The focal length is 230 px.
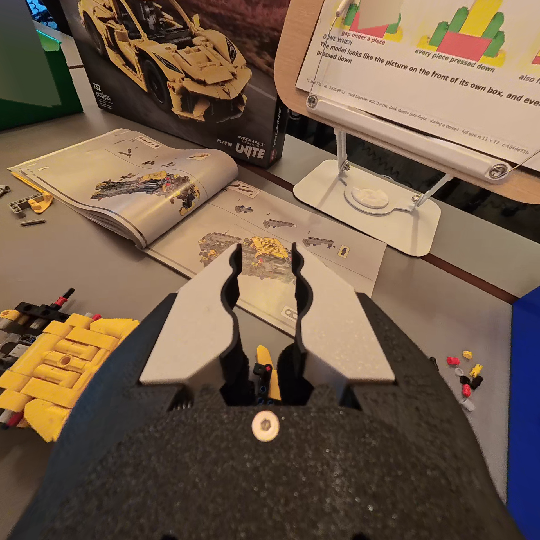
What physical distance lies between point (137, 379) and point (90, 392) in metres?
0.011

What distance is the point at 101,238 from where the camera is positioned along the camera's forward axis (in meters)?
0.274

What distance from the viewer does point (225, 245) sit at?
0.285 m

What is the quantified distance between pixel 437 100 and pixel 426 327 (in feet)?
0.746

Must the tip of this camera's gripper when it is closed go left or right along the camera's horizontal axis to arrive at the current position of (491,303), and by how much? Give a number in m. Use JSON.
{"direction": "right", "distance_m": 0.278}

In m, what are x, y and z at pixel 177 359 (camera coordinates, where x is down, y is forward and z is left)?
(0.027, 0.068, 0.028)

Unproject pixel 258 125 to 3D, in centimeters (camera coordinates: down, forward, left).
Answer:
(-22.8, 35.8, 1.8)

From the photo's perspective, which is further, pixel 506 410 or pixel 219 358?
pixel 506 410

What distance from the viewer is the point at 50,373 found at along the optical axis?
130mm

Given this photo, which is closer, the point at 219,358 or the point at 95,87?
the point at 219,358

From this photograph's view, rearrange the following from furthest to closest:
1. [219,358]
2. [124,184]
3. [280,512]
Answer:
[124,184] → [219,358] → [280,512]

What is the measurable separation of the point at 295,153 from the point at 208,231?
0.277 metres

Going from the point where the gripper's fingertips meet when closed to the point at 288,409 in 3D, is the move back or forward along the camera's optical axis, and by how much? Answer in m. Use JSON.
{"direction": "back", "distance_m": 0.100}

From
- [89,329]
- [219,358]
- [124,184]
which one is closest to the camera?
[219,358]

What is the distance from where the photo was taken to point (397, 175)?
1674 millimetres

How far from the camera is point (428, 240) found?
1.109ft

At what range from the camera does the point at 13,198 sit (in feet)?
0.969

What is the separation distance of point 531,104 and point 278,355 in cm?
30.3

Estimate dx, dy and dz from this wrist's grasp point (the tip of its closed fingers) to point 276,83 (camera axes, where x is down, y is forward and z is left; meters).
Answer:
(-0.217, 0.130, -0.009)

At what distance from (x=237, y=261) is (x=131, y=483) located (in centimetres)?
9.4

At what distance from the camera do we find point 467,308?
10.85 inches

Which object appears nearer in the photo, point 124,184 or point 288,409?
point 288,409

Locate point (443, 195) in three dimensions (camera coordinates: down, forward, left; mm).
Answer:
(-514, 1566, -1202)

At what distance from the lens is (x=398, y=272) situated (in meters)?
0.298

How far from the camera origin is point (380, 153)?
76.93 inches

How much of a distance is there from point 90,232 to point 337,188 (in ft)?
1.213

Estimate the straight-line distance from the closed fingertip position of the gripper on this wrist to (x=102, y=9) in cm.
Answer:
48.3
